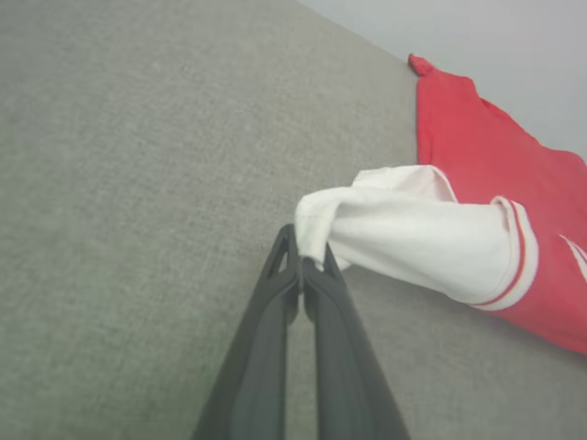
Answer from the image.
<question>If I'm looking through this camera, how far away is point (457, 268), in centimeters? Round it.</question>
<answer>Around 13 cm.</answer>
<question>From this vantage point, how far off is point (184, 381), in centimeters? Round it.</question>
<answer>Around 13 cm.</answer>
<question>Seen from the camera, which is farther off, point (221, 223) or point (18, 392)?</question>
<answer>Point (221, 223).</answer>
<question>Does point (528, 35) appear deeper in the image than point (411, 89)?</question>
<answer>Yes.</answer>
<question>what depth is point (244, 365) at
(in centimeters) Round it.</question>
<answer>Around 6 cm.</answer>
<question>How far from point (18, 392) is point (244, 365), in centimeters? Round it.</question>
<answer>Around 11 cm.</answer>
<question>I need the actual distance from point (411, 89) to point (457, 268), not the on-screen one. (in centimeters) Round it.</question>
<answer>Around 25 cm.</answer>
